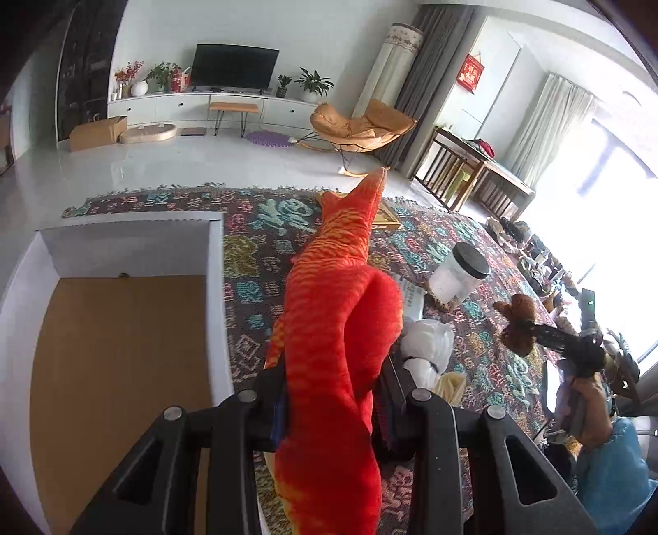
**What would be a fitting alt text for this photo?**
A black gripper holds a red and orange plush toy over a patterned rug in a bright living room.

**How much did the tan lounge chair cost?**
The photo can't tell us what the chair cost.

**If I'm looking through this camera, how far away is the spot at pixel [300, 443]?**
7.8 cm

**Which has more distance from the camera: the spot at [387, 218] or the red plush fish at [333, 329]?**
the spot at [387, 218]

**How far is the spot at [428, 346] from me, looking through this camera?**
30.5 cm

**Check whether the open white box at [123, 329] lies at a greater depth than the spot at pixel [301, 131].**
no

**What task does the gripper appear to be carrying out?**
It seems to be picking up a soft red and orange toy, perhaps to put it in the open box.

